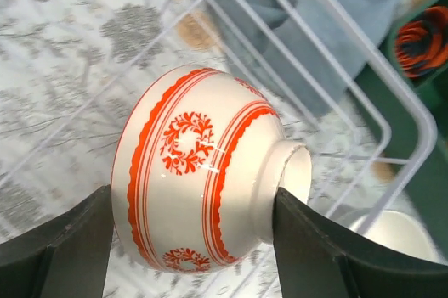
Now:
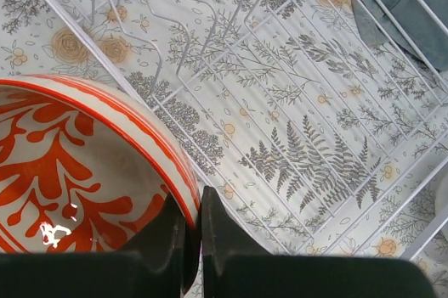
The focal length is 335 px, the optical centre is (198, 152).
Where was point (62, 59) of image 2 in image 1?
out of view
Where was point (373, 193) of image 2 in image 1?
[252, 258]
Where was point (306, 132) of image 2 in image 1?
hidden
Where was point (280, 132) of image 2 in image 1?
hidden
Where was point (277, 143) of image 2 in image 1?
hidden
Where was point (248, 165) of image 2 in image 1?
hidden
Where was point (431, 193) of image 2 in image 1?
hidden
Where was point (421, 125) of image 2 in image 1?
hidden
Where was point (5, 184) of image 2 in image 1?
out of view
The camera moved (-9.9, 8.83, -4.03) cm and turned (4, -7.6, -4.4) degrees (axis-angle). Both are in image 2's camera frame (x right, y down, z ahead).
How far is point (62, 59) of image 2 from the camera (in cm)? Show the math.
Same point in image 1: out of view, so can't triangulate
Depth ≈ 32.9 cm
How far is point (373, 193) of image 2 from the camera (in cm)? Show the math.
Same point in image 1: (252, 258)
Lens distortion: small
Without the rotation = (252, 258) rotated by (-4, 7.6, 4.4) degrees = (291, 294)
Disparity in y = 294 − 193 = 101 px
Pixels from centre = 294 − 152 = 142 px
Depth = (focal length × move down − pixels from centre × move ahead) / disparity = (335 × 8.83 − 142 × (-4.03)) / 101 = (2958.05 − (-572.26)) / 101 = 3530.31 / 101 = 35.0 cm
